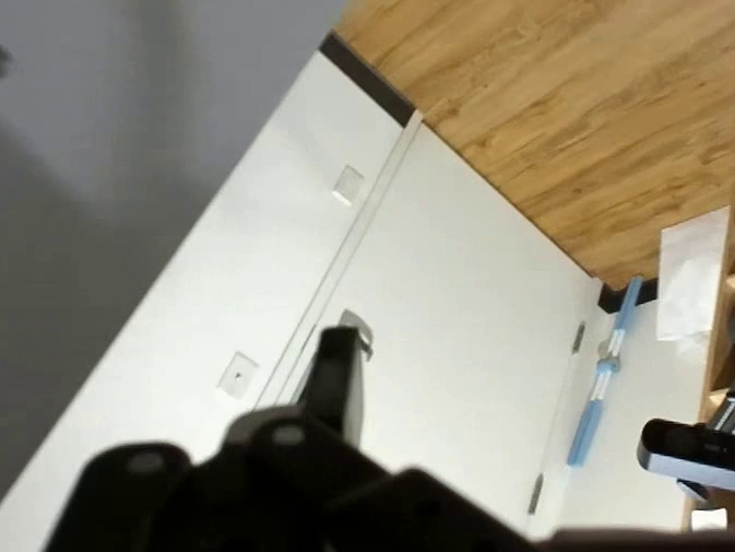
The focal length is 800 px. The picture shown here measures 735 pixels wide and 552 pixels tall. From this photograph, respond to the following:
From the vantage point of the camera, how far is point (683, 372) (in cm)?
246.5

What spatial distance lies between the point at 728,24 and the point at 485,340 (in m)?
1.127

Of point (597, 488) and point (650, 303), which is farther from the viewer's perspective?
point (650, 303)

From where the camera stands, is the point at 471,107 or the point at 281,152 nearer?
the point at 281,152

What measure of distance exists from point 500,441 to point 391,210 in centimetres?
78.0

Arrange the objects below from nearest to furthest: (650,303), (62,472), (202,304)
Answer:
(62,472) → (202,304) → (650,303)

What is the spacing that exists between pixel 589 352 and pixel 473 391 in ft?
1.888

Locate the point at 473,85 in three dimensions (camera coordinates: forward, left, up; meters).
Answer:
(2.364, -0.317, 0.565)

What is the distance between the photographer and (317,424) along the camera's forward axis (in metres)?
0.120

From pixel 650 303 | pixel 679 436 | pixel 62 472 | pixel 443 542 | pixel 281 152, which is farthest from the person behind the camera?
pixel 650 303

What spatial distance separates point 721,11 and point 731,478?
1691 millimetres

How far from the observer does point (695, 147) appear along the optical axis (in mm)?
2249

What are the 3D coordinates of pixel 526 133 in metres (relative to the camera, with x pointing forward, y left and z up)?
(2.444, -0.494, 0.439)

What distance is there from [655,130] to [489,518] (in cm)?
235.0

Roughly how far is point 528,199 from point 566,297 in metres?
0.382

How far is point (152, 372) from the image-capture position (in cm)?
187.8

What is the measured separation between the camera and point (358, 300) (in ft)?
7.342

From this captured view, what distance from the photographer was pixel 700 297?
239.2 cm

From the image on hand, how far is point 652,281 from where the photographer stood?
2.786m

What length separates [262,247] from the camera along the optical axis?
6.935ft

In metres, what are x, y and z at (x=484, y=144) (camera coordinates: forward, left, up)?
(2.545, -0.376, 0.420)

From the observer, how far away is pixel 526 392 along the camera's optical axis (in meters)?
2.544

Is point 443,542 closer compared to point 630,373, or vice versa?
point 443,542
